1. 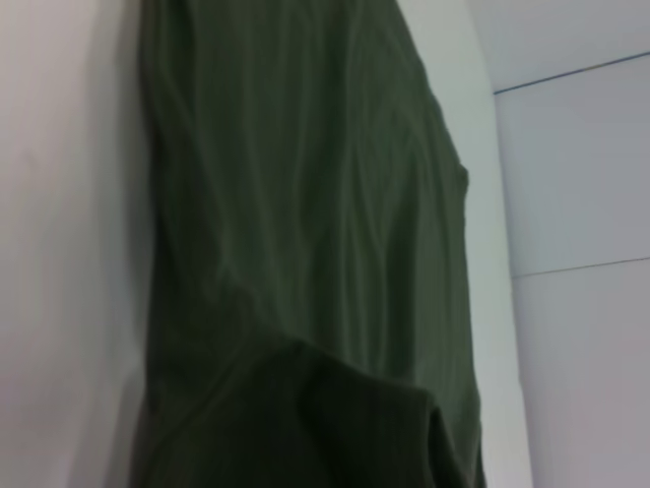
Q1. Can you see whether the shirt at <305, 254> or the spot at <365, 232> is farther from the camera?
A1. The spot at <365, 232>

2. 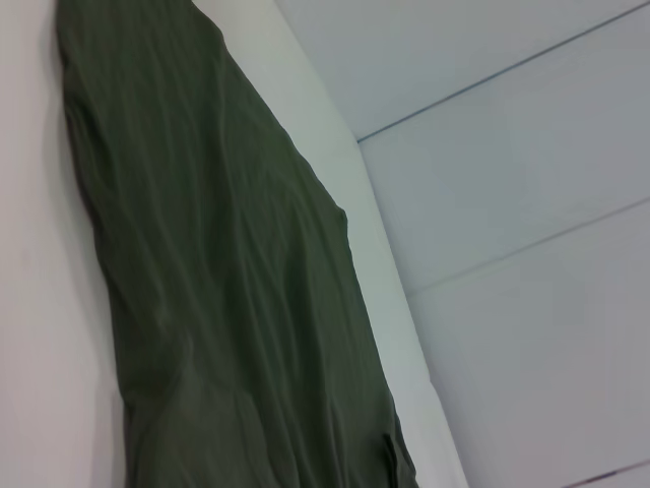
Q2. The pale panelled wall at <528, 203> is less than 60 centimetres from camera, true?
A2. No

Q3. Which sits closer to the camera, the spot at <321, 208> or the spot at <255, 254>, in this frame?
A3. The spot at <255, 254>

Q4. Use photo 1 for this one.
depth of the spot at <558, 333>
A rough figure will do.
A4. Around 93 centimetres

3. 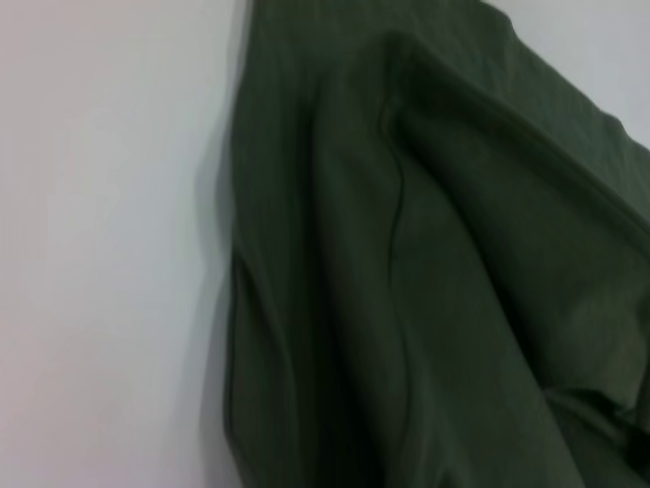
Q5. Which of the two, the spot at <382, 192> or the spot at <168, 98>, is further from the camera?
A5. The spot at <382, 192>

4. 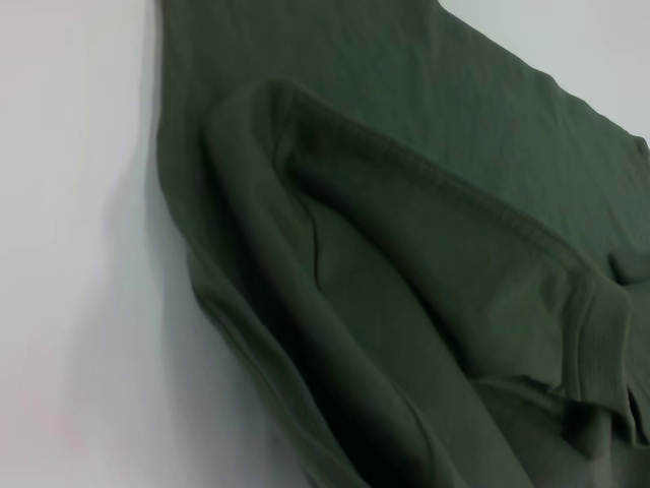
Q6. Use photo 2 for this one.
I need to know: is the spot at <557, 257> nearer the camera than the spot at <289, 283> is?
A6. No

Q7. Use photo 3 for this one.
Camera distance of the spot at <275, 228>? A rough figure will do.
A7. Around 23 centimetres

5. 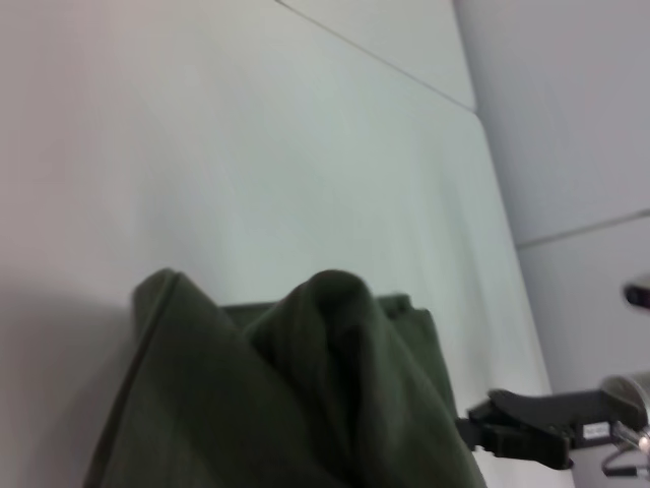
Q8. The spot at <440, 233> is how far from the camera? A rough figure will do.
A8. Around 68 centimetres

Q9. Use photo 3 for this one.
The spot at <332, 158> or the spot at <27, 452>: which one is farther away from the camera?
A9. The spot at <332, 158>

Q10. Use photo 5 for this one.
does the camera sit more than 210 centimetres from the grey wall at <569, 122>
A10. No

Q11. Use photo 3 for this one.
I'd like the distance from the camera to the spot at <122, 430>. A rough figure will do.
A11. Around 17 centimetres

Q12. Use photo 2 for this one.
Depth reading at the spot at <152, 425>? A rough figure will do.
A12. Around 25 centimetres

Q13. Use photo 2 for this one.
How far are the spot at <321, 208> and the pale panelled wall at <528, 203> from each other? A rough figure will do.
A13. Around 53 centimetres

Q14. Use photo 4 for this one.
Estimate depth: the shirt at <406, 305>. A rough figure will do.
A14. Around 29 centimetres

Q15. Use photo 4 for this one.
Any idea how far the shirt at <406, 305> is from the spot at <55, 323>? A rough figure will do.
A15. Around 16 centimetres

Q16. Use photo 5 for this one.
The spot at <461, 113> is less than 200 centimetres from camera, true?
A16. Yes

